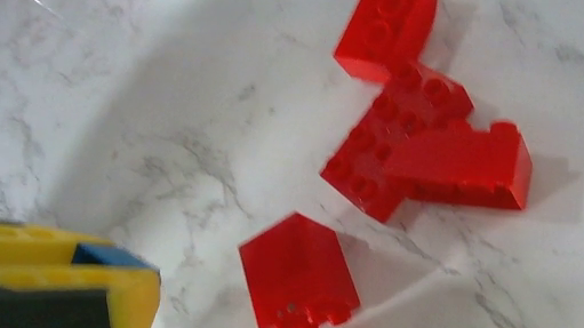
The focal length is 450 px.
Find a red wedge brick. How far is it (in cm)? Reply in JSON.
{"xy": [297, 274], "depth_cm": 17.2}
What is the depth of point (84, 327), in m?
0.134
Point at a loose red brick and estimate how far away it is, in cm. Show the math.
Location: (425, 157)
Edges: (390, 156), (531, 167)
Apparent size = √((531 - 390)² + (167 - 156)²) = 141 px
Physical size ≈ 5.1 cm
Distance from the camera = focal length × physical size / apparent size = 450 × 5.1 / 141 = 16.3 cm
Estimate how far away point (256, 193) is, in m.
0.237
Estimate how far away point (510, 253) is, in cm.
16.8
